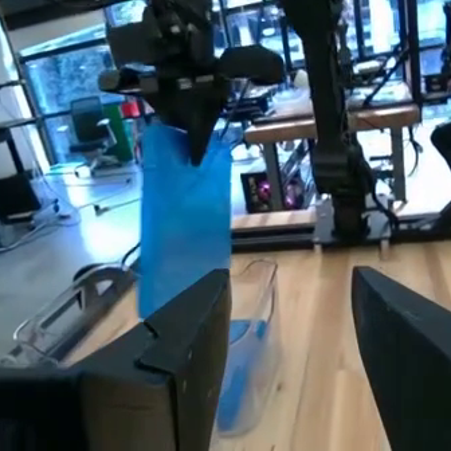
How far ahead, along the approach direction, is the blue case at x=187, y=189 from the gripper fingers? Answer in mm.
312 millimeters.
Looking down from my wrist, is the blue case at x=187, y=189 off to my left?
Yep.
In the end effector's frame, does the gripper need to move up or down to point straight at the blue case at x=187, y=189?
Down.
